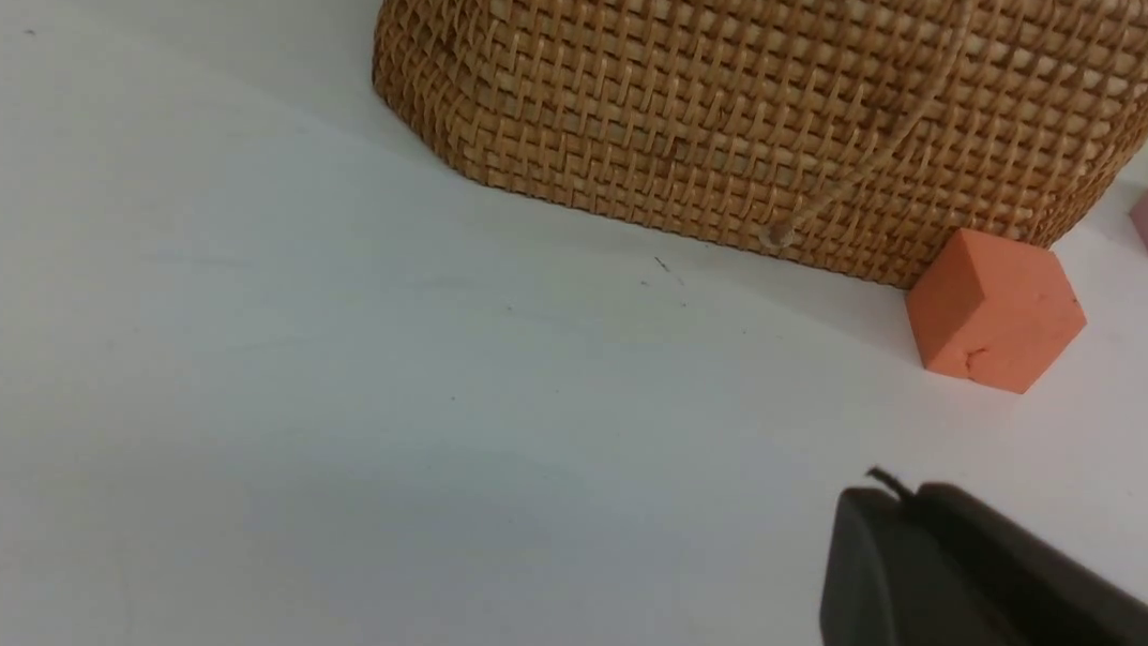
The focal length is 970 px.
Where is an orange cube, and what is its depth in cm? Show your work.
Position in the image: (994, 309)
Edge pixels: (978, 383), (1014, 241)
Span in the image = √((1014 - 978)² + (383 - 241)²) = 146 px
Physical span ≈ 4.7 cm
Distance from the camera = focal length × physical span / span in the image = 970 × 4.7 / 146 = 31.2 cm
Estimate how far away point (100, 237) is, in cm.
25.8
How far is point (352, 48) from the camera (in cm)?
36.0
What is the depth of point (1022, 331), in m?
0.296
